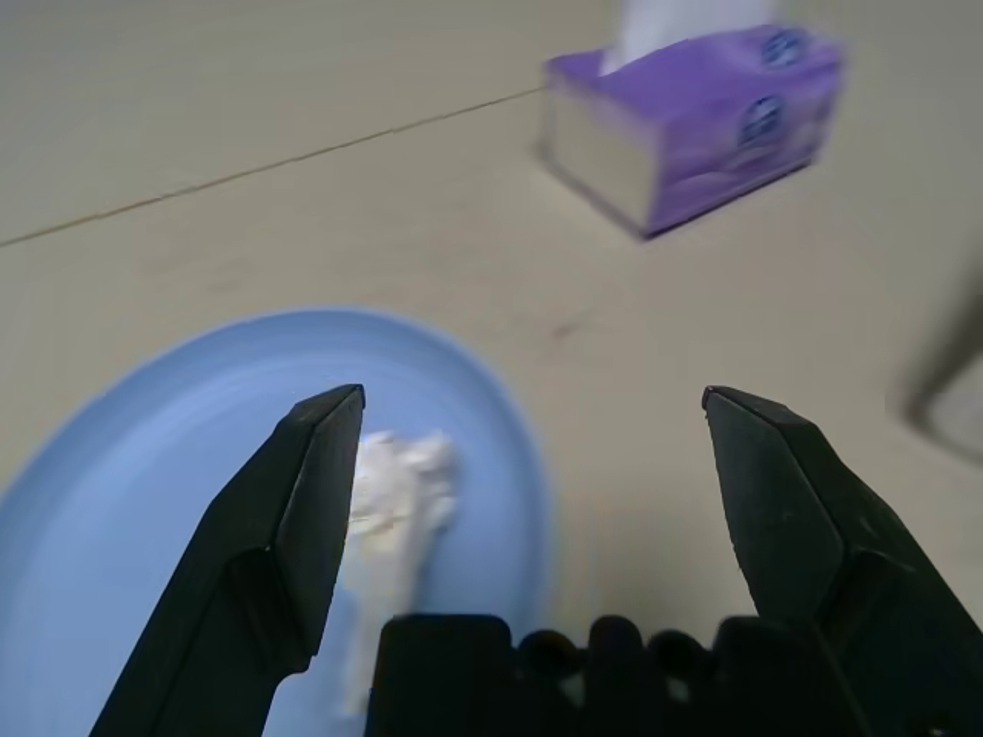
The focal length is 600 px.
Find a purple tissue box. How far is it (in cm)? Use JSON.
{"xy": [667, 137], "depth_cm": 26.4}
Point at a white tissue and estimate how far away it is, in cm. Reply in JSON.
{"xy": [401, 490], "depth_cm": 16.7}
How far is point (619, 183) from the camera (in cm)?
30.2
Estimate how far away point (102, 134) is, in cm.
44.7
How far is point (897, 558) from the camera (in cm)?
7.3
